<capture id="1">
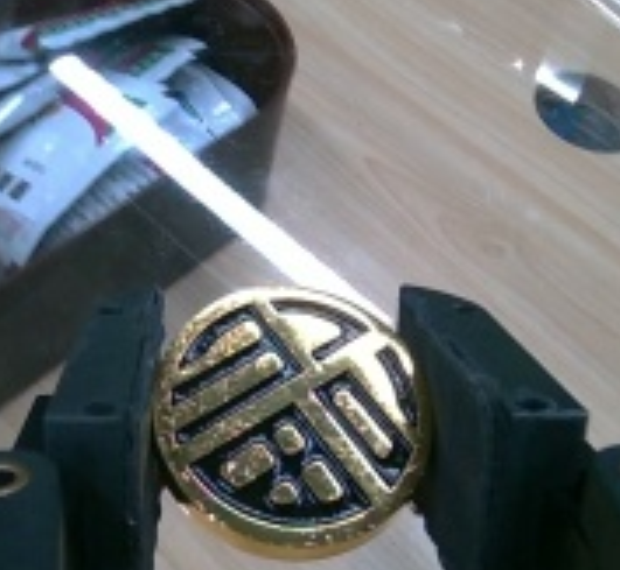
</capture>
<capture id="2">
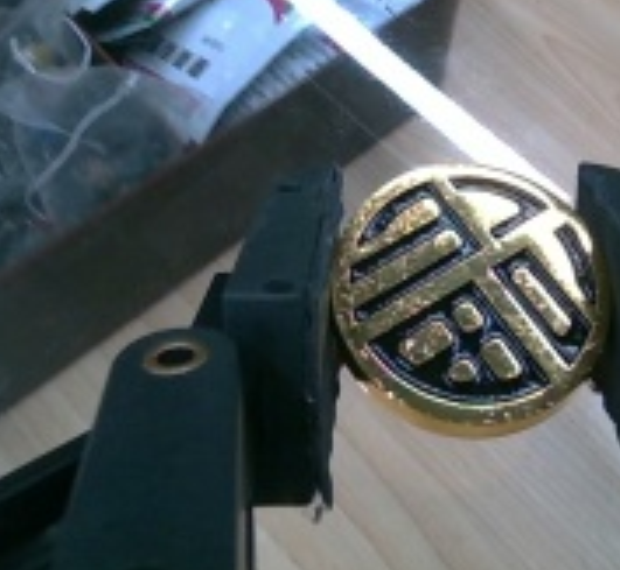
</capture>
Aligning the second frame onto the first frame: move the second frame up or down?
Down.
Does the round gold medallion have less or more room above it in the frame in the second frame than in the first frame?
Less.
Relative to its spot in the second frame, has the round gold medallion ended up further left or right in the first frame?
Left.
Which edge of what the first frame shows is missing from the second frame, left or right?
Right.
